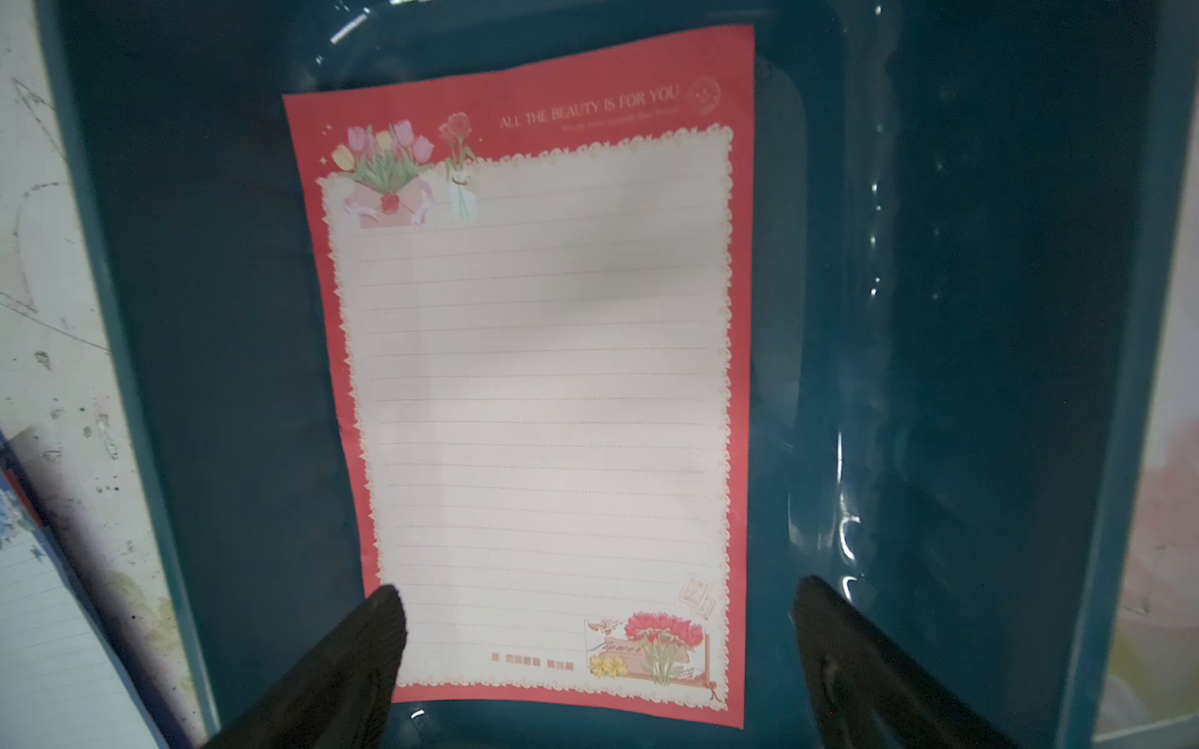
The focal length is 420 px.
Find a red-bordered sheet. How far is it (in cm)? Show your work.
Pixel: (531, 206)
Endpoints: (519, 68), (519, 699)
Span in the image = 699 - 68 = 631 px
Physical span ≈ 24.4 cm
Distance from the camera = focal length × physical span / span in the image = 420 × 24.4 / 631 = 16.2 cm
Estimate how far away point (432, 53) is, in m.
0.150
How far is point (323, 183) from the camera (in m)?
0.161
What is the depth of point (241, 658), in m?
0.144
